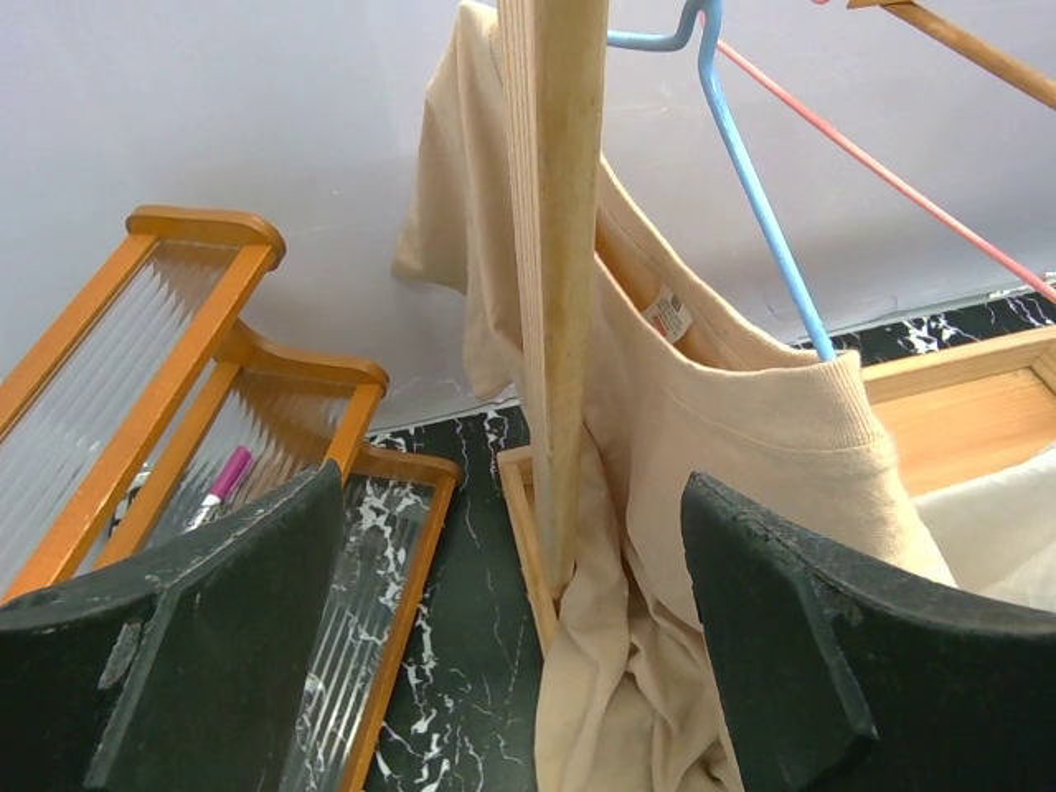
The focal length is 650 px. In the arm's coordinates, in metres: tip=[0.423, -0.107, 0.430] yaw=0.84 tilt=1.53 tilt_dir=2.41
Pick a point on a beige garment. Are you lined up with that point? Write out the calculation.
Beige garment: at (776, 421)
Going straight down, the gripper lands at: (538, 758)
Offset right in the picture ~ 0.075 m
Offset up in the picture ~ 0.031 m
Picture right, in the arm's axes = (cos(yaw), sin(yaw)) = (cos(0.84), sin(0.84)) = (0.667, 0.745)
Picture up, in the arm's axes = (-sin(yaw), cos(yaw)) = (-0.745, 0.667)
Move = offset right * picture right + offset up * picture up = 0.075 * (0.667, 0.745) + 0.031 * (-0.745, 0.667) = (0.027, 0.077) m
New position = tip + move = (0.423, -0.107) + (0.027, 0.077) = (0.450, -0.030) m
Distance to move = sqrt(0.027**2 + 0.077**2) = 0.082 m
Lined up (within 0.02 m)? 0.082 >= 0.02, so no
